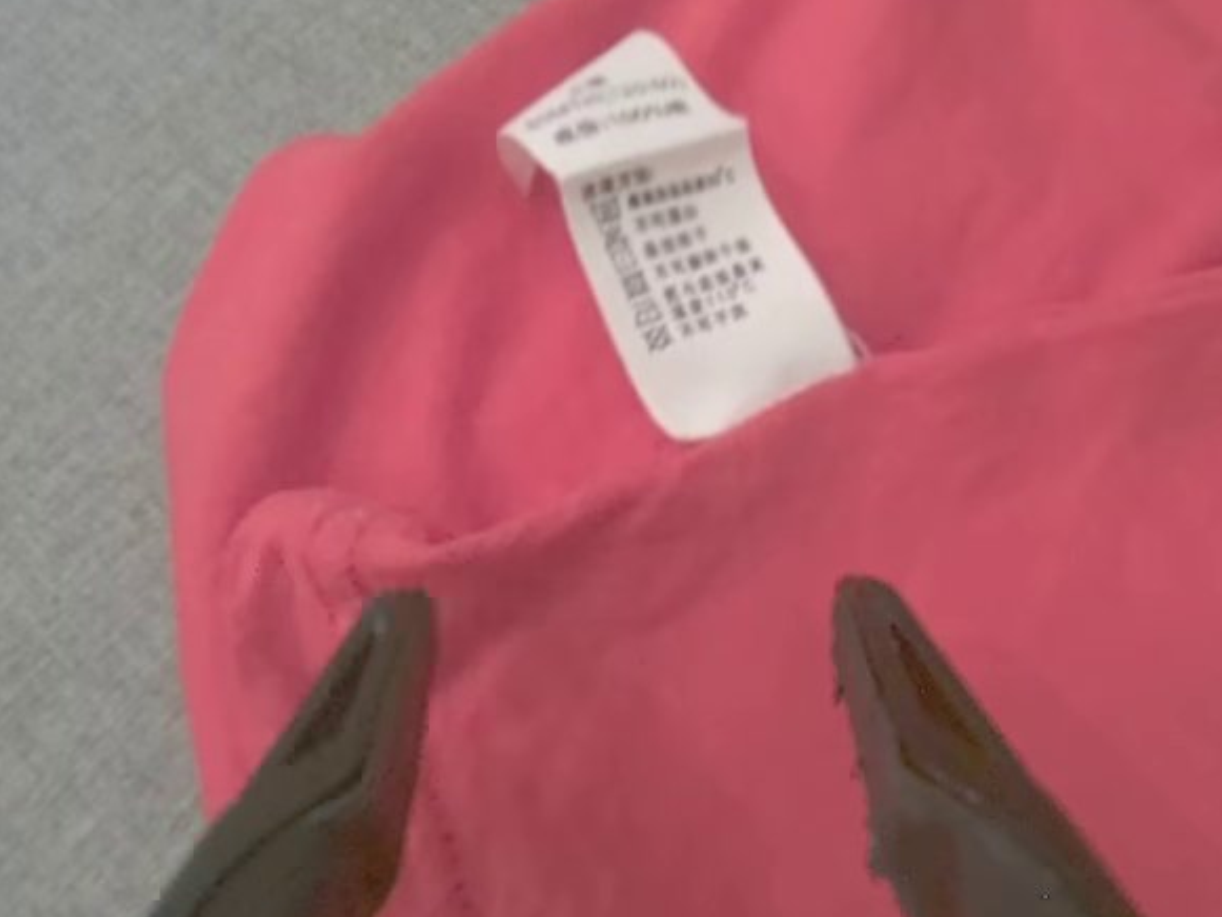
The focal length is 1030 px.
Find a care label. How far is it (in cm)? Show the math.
Position in the image: (720, 318)
Edges: (583, 73), (774, 402)
Apparent size = sqrt((774 - 583)^2 + (402 - 73)^2) = 380 px
True size: about 4.7 cm
Depth = focal length * true size / apparent size = 1030 * 4.7 / 380 = 12.7 cm
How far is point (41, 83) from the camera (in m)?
0.176
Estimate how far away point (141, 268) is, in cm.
15.7
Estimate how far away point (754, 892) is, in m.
0.113
